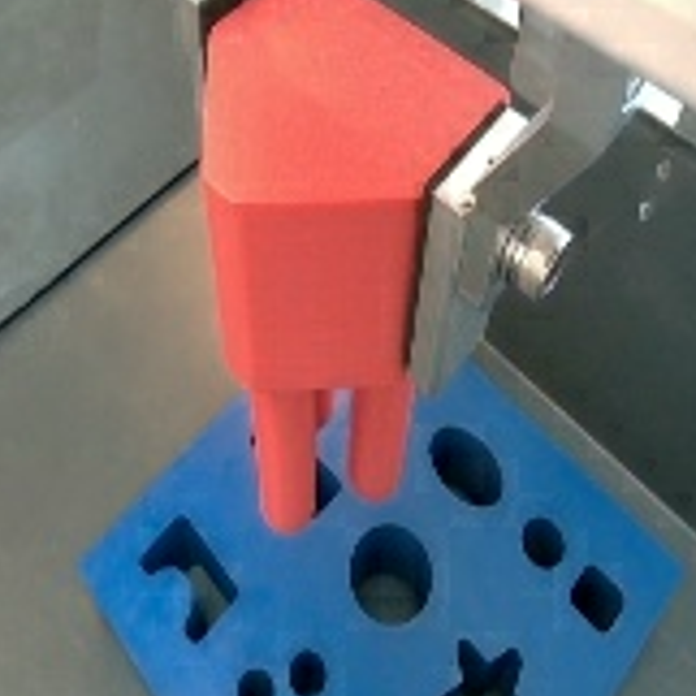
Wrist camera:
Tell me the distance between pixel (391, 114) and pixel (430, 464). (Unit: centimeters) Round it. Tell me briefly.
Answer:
Approximately 28 cm.
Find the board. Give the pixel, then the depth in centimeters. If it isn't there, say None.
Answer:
(408, 663), 33 cm
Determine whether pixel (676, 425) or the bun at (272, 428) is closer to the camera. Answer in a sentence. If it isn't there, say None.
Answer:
None
